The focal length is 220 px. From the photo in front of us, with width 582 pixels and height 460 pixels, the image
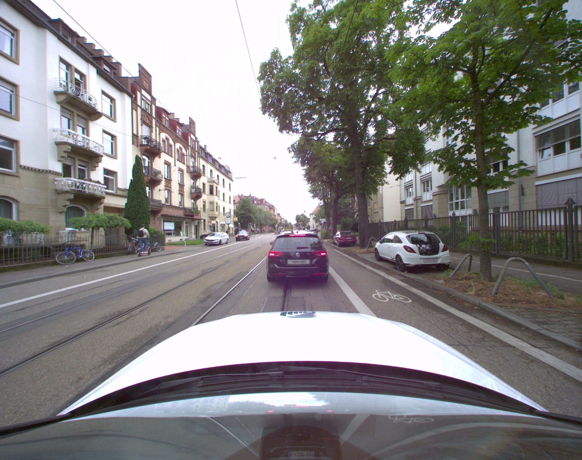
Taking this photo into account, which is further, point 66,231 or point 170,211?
point 170,211

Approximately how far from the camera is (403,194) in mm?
29429

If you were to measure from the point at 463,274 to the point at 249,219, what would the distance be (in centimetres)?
7514

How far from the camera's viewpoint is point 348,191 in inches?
975

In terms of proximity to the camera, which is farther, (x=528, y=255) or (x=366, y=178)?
(x=366, y=178)

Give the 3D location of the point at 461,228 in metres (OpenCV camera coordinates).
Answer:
(13.40, -0.02, 17.56)

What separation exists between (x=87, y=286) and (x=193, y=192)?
34212 millimetres

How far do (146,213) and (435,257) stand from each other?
19180 mm

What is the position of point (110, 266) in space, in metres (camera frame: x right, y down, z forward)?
(-8.91, 1.82, 10.48)

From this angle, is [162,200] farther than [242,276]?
Yes

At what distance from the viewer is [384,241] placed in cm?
994

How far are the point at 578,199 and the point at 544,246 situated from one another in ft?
23.3

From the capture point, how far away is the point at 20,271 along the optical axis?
8726 mm

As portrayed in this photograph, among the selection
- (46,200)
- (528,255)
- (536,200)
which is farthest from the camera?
(46,200)

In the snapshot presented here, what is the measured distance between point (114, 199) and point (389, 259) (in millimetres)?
24252

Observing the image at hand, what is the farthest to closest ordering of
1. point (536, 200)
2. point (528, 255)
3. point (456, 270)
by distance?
1. point (536, 200)
2. point (528, 255)
3. point (456, 270)

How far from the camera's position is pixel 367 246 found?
524 inches

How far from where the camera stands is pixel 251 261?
1061 cm

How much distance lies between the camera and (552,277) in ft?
19.1

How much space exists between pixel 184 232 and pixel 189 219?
2.63 metres

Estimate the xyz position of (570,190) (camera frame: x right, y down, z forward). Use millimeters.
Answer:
(14680, -1996, 11595)

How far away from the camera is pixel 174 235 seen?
36.3 m

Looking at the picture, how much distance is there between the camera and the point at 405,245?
7.88 m
